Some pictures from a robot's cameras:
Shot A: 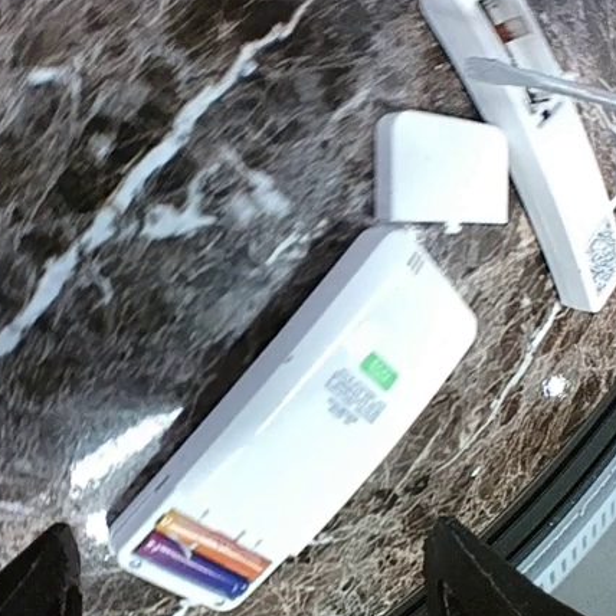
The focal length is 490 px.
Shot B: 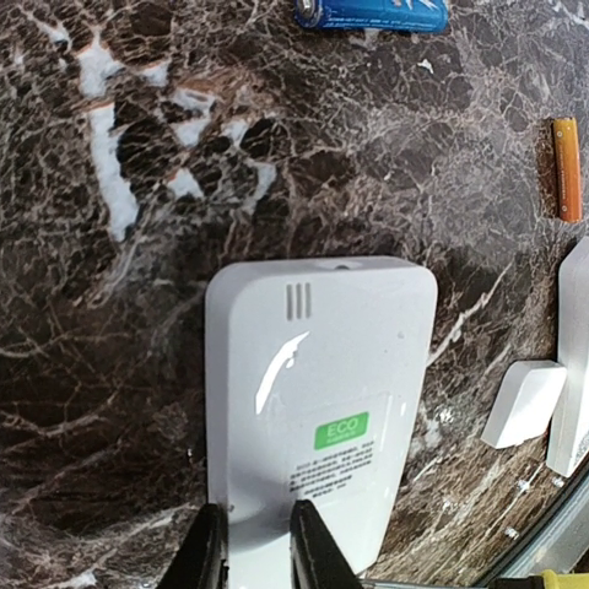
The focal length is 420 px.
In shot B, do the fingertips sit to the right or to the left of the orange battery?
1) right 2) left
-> 2)
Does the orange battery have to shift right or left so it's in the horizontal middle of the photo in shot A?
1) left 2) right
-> 2)
